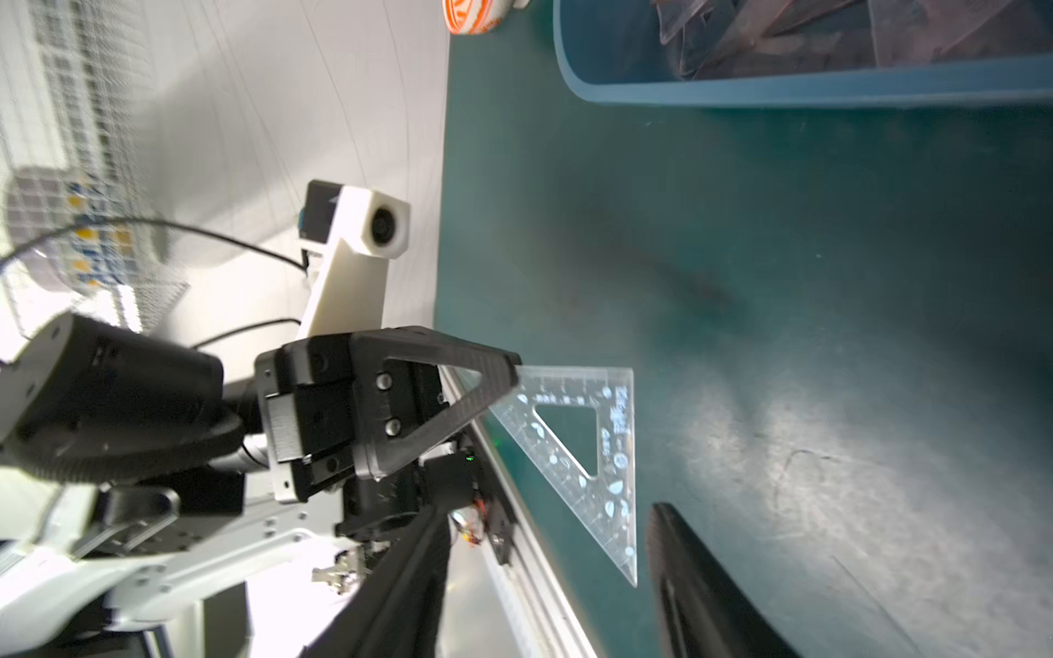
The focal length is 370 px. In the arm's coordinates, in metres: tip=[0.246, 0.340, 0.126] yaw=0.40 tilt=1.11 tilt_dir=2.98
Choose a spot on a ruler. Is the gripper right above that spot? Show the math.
Ruler: at (615, 454)
Going straight down, the gripper lands at: (783, 457)
Gap right in the picture ≈ -0.024 m
Gap up in the picture ≈ 0.006 m
Picture right, in the arm's axes = (cos(yaw), sin(yaw)) = (cos(0.40), sin(0.40)) = (0.921, 0.389)
Picture up, in the arm's axes = (-sin(yaw), cos(yaw)) = (-0.389, 0.921)
Move = gap right × picture right + gap up × picture up = -0.024 × (0.921, 0.389) + 0.006 × (-0.389, 0.921) = (-0.024, -0.004) m
Goal = tip + move = (0.246, 0.340) + (-0.024, -0.004) = (0.222, 0.336) m
Distance to move = √((-0.024)² + (-0.004)²) = 0.024 m
Lined up (within 0.02 m)? 0.024 ≥ 0.02, so no
